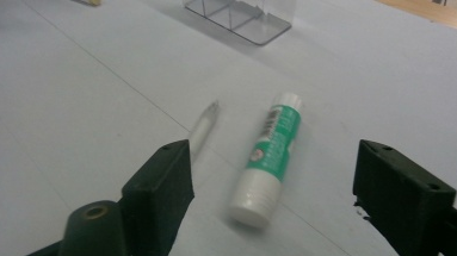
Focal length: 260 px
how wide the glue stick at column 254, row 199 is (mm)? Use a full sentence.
To fit around the glue stick at column 254, row 199, the fingers should spread 23mm.
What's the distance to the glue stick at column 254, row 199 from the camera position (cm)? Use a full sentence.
The distance from the camera to the glue stick at column 254, row 199 is 14.4cm.
